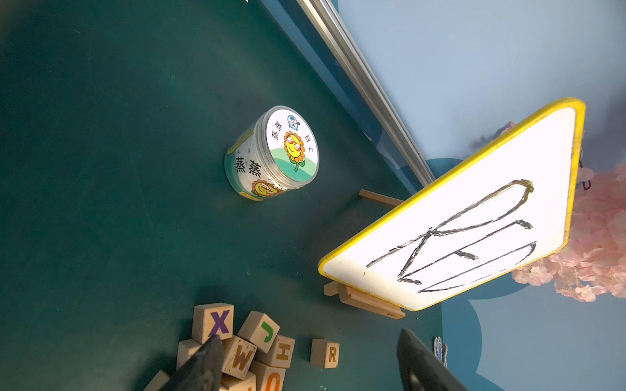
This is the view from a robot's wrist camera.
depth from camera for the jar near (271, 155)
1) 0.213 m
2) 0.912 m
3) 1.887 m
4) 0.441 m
1)
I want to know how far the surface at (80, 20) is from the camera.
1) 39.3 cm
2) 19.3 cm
2)
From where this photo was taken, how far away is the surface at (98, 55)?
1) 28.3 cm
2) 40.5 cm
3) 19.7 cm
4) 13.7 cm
3)
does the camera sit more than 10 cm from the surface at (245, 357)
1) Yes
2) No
1)
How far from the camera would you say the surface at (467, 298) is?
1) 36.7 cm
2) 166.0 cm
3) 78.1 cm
3)
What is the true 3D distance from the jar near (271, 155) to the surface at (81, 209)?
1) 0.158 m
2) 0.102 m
1)
